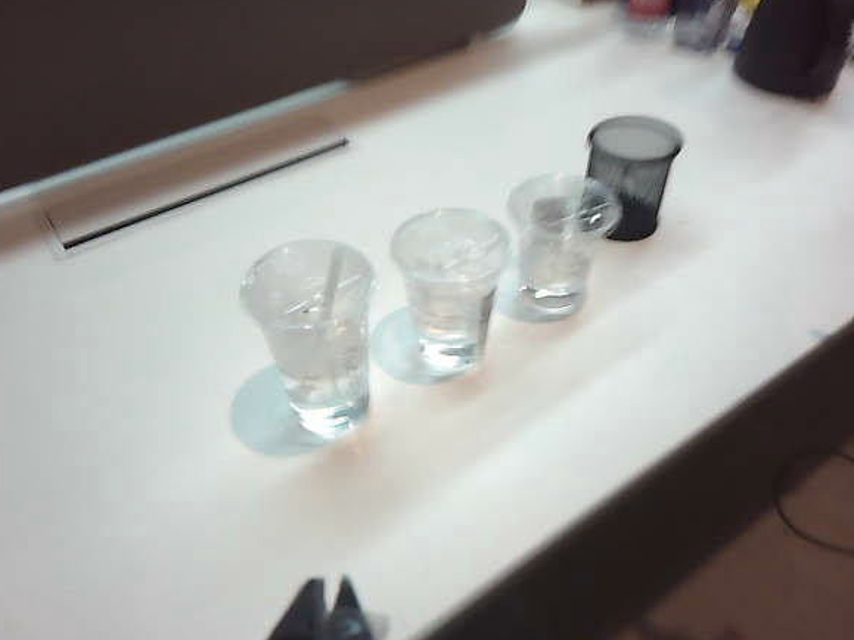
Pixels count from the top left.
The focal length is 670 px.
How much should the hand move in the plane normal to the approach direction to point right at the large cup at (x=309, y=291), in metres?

left by 0.055 m, down by 0.122 m

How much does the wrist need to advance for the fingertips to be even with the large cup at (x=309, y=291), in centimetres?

36.6 cm

